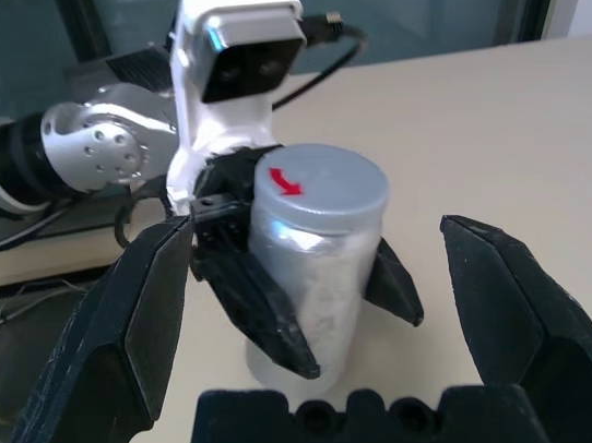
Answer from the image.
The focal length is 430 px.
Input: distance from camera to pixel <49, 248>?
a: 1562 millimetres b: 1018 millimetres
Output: a
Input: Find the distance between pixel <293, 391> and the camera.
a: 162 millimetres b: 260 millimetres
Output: b
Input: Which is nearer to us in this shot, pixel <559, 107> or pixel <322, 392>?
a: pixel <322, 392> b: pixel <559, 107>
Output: a
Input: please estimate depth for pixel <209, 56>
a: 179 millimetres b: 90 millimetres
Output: a
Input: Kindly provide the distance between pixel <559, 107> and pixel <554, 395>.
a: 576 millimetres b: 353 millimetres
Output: a
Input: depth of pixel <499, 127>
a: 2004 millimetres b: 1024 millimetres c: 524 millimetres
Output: c
